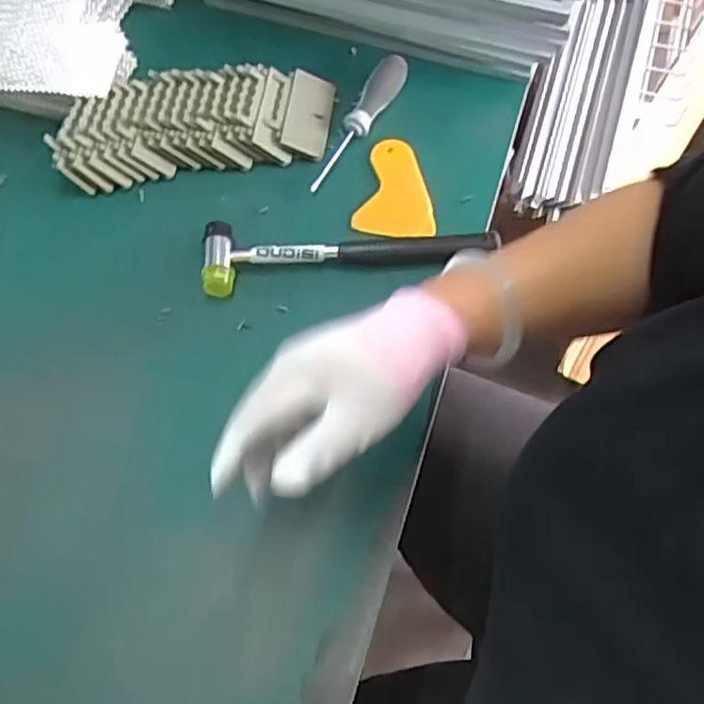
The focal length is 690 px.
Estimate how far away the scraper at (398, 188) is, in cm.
61.2
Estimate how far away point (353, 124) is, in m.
0.613
